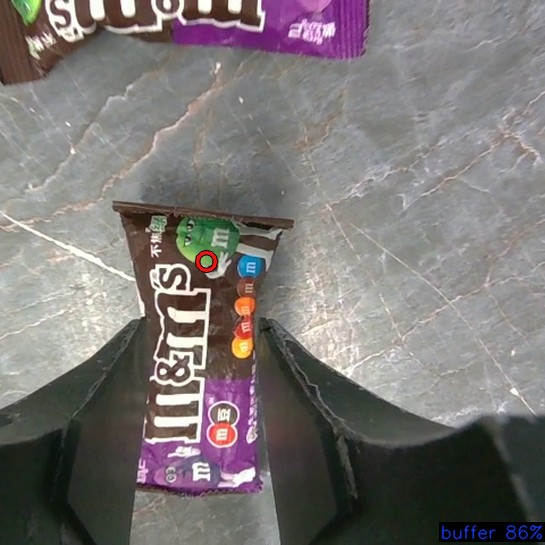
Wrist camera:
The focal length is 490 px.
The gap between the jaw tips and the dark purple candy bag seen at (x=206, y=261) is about 29 millimeters.
